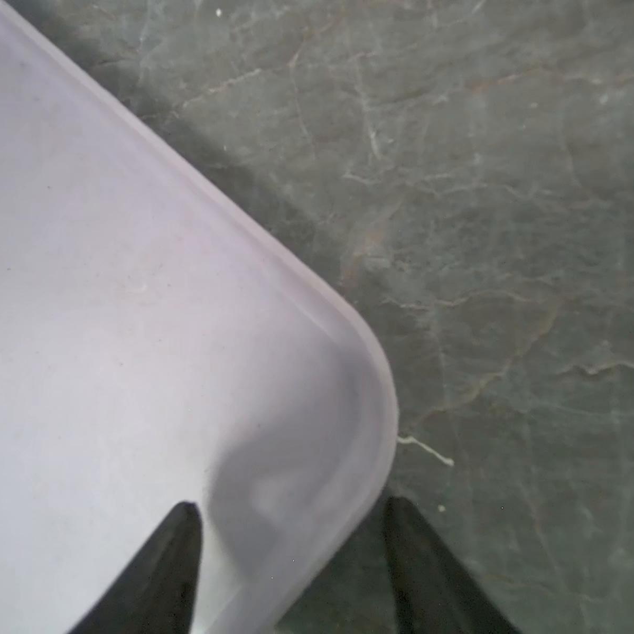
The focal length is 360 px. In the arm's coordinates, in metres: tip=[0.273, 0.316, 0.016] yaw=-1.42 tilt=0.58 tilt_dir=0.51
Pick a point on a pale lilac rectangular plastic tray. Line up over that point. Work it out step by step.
Pale lilac rectangular plastic tray: at (72, 355)
Going straight down, the gripper lands at: (291, 507)
Error right in the image ≈ -0.071 m
Error up in the image ≈ 0.040 m
Image right, in the arm's axes = (cos(yaw), sin(yaw)) = (cos(-1.42), sin(-1.42)) = (0.150, -0.989)
Image up, in the arm's axes = (-sin(yaw), cos(yaw)) = (0.989, 0.150)
Move = error right · image right + error up · image up = -0.071 · (0.150, -0.989) + 0.040 · (0.989, 0.150) = (0.029, 0.076) m
Target = tip + move = (0.273, 0.316) + (0.029, 0.076) = (0.302, 0.392) m
Length of the move = √(0.029² + 0.076²) = 0.081 m
Lined up before the move (within 0.02 m)? 0.081 ≥ 0.02, so no
